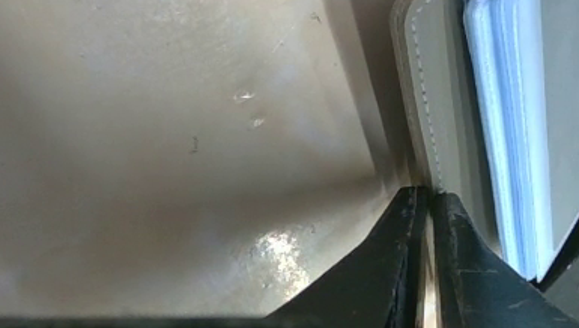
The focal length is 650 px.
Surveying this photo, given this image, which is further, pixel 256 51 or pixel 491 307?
pixel 256 51

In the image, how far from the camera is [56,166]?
0.101 metres

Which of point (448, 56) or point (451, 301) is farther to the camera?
point (448, 56)

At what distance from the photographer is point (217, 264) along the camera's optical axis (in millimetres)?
129

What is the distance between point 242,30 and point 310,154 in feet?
0.104

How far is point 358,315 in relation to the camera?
0.080 m

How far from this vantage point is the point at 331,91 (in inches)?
5.00

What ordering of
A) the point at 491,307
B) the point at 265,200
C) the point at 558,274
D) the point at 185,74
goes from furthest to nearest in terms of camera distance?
the point at 558,274 > the point at 265,200 > the point at 185,74 > the point at 491,307

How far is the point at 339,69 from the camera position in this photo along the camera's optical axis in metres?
0.126

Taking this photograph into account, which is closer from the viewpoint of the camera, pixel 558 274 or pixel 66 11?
pixel 66 11

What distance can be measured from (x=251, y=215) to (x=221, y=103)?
0.085ft

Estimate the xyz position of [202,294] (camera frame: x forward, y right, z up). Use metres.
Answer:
(0.131, -0.016, -0.024)

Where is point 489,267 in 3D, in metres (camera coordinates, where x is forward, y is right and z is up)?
(0.095, 0.030, -0.016)

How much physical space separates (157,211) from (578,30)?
0.101m

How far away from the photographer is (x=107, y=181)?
0.108m

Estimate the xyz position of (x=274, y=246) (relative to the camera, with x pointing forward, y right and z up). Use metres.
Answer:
(0.137, -0.002, -0.017)

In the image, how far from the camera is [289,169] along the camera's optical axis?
12.9cm

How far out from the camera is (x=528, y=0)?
0.117 meters

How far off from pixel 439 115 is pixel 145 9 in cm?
6.3

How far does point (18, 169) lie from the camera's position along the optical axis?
9.9 cm

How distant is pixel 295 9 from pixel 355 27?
0.050ft

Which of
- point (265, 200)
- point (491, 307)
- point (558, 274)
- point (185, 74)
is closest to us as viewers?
point (491, 307)

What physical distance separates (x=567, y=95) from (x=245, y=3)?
0.282 feet
